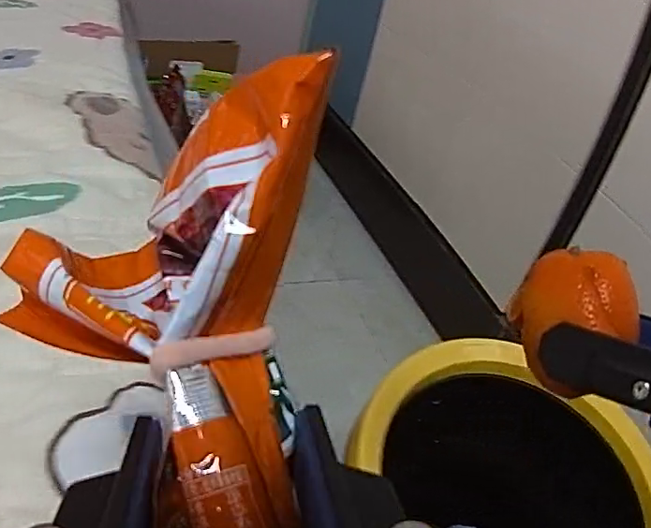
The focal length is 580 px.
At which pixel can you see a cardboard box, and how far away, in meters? column 192, row 75, 1.623 meters
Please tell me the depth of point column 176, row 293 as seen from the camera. 0.116 meters
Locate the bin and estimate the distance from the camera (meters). column 515, row 487, 0.479 meters
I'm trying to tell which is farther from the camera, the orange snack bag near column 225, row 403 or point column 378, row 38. point column 378, row 38
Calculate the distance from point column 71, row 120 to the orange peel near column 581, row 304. 0.480 meters
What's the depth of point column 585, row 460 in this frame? 0.437 meters
